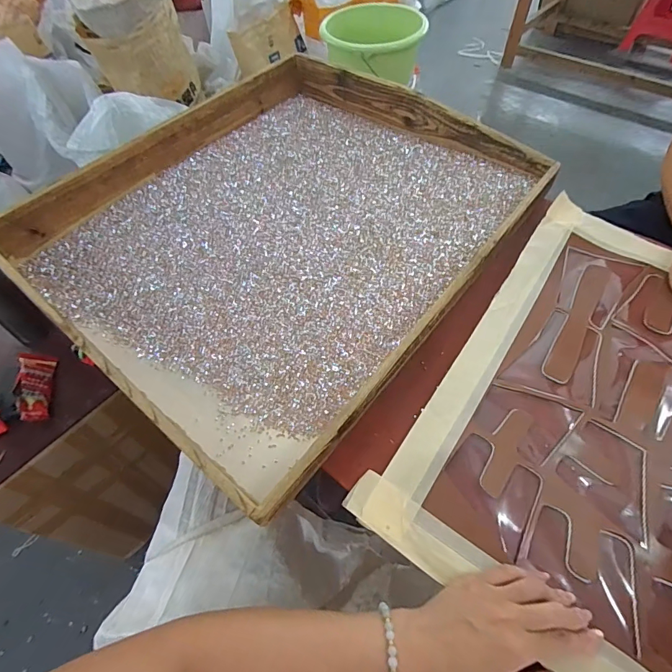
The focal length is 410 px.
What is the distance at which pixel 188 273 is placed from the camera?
0.62 m

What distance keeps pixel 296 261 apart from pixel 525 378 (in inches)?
14.10

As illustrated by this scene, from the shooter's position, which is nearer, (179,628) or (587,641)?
(179,628)

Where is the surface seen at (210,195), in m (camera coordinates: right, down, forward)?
(-0.224, -0.250, 0.711)

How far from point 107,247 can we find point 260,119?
1.396 feet

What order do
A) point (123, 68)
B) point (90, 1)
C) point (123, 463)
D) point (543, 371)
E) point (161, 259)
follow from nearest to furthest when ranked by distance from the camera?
point (543, 371) < point (161, 259) < point (123, 463) < point (90, 1) < point (123, 68)

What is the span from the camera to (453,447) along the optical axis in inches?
18.70

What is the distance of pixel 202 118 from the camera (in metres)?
0.76

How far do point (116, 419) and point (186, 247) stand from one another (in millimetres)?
357

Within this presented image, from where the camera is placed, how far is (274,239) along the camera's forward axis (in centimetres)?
65.6

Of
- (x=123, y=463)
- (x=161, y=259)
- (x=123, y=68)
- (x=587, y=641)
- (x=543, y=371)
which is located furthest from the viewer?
(x=123, y=68)

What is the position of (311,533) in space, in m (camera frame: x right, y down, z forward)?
(-0.044, 0.334, 0.699)

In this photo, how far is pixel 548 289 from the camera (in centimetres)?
60.1

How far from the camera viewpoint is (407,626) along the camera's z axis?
0.38 metres

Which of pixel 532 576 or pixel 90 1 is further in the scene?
pixel 90 1

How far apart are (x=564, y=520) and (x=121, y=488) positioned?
822 millimetres

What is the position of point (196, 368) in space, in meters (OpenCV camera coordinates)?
(-0.184, 0.042, 0.529)

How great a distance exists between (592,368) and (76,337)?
0.63 m

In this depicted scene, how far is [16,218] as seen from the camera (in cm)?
59.9

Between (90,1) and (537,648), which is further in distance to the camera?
(90,1)

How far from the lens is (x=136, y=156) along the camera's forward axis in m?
0.71

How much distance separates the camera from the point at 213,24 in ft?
6.63

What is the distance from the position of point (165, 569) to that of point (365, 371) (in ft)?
1.10
